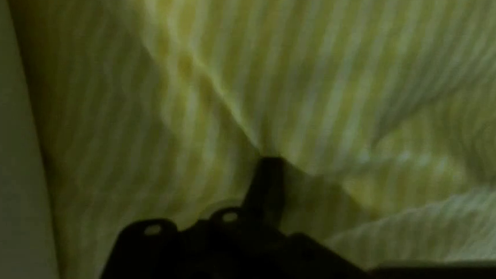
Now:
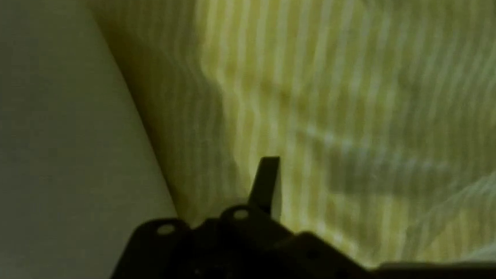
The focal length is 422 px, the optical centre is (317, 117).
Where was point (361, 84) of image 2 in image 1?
[344, 44]
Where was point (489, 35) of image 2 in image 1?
[494, 18]
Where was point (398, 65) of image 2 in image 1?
[391, 29]
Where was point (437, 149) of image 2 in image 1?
[419, 146]
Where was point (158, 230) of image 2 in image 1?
on the gripper
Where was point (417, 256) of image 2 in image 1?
hidden
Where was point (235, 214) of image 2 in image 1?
on the gripper
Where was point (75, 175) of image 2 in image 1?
out of view
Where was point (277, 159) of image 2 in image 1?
on the gripper
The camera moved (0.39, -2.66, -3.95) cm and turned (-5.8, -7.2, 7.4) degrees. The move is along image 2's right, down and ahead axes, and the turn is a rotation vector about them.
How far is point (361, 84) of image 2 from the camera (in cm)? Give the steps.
Same point in image 1: (344, 44)
Lens distortion: small
With the camera's turn undone = (344, 44) rotated by (5.8, 7.2, -7.4) degrees = (386, -9)
Disparity in y = -9 − 84 = -93 px
Pixels from centre = -9 − 117 = -126 px
Depth = (focal length × move down − pixels from centre × move ahead) / disparity = (422 × (-2.66) − (-126) × (-3.95)) / (-93) = (-1122.52 − 497.7) / (-93) = -1620.22 / (-93) = 17.4 cm
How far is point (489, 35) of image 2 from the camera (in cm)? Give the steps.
Same point in image 1: (494, 18)
Lens distortion: small
With the camera's turn undone = (494, 18) rotated by (5.8, 7.2, -7.4) degrees = (548, -64)
Disparity in y = -64 − 35 = -99 px
Pixels from centre = -64 − 117 = -181 px
Depth = (focal length × move down − pixels from centre × move ahead) / disparity = (422 × (-2.66) − (-181) × (-3.95)) / (-99) = (-1122.52 − 714.95) / (-99) = -1837.47 / (-99) = 18.6 cm
